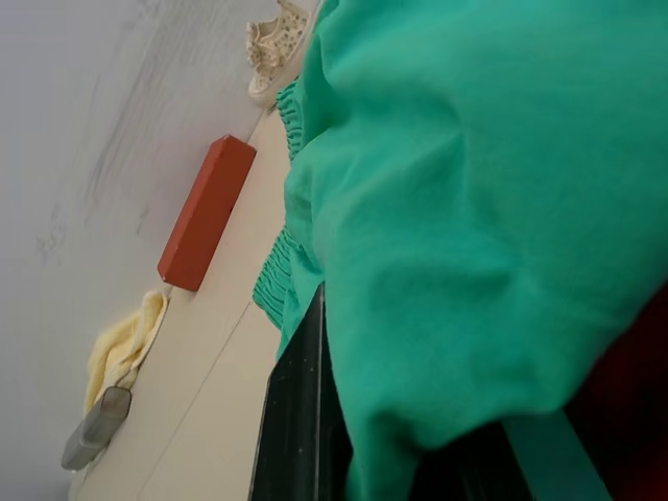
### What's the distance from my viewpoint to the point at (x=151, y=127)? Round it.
About 0.67 m

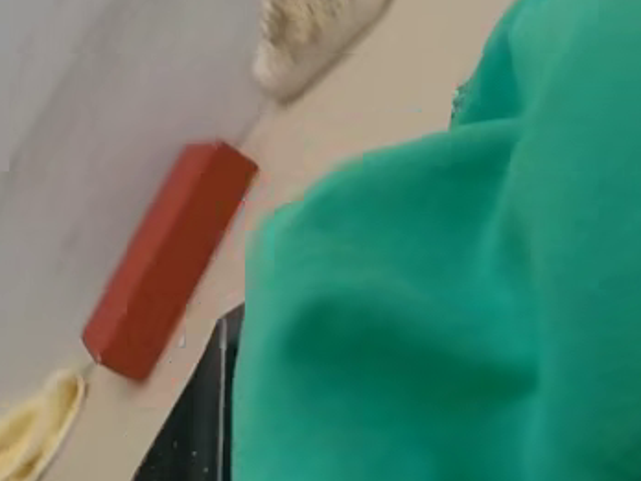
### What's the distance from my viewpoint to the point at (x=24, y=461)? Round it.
About 0.80 m

